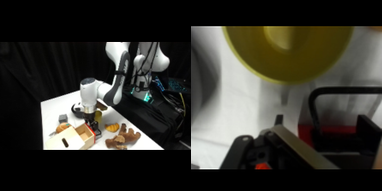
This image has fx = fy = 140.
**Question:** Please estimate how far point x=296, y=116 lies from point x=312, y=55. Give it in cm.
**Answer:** 9.2

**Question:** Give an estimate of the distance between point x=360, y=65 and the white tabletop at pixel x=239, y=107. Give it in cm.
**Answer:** 16.7

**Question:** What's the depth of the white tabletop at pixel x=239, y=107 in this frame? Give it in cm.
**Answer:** 19.0

